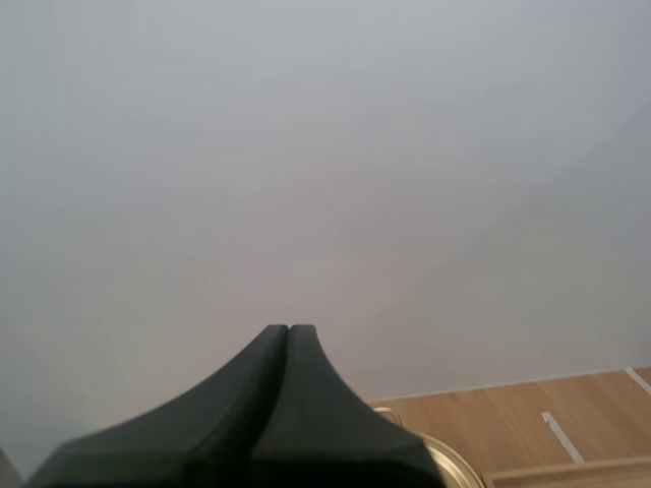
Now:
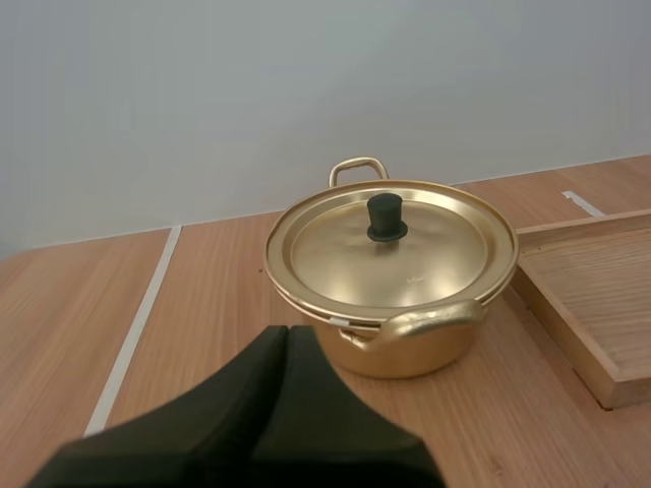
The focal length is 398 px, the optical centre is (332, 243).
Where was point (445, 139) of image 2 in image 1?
[446, 361]
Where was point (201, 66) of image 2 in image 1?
[261, 317]
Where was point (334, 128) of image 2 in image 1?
[358, 355]
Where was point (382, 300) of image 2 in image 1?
out of view
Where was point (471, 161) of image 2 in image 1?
[468, 375]
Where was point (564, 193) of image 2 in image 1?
[543, 414]
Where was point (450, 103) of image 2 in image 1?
[450, 338]
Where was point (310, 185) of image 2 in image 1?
hidden
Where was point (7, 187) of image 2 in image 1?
[99, 390]
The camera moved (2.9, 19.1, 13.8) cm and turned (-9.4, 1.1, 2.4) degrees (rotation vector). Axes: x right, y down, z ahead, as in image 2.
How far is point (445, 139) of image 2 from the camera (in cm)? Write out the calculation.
Same point in image 1: (446, 361)
Lens distortion: small
With the camera's turn undone = (446, 361) rotated by (9.4, -1.1, -2.4) degrees = (437, 288)
Parallax in y = 288 - 139 = 149 px
Pixels from centre = 288 - 243 = 45 px
Depth = (focal length * move down - pixels from centre * move ahead) / parallax = (398 * 19.1 - 45 * 13.8) / 149 = (7601.8 - 621) / 149 = 6980.8 / 149 = 46.9 cm
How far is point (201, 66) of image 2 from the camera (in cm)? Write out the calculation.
Same point in image 1: (261, 317)
Lens distortion: small
With the camera's turn undone = (261, 317) rotated by (9.4, -1.1, -2.4) degrees = (256, 254)
Parallax in y = 254 - 66 = 188 px
Pixels from centre = 254 - 243 = 11 px
Depth = (focal length * move down - pixels from centre * move ahead) / parallax = (398 * 19.1 - 11 * 13.8) / 188 = (7601.8 - 151.8) / 188 = 7450 / 188 = 39.6 cm
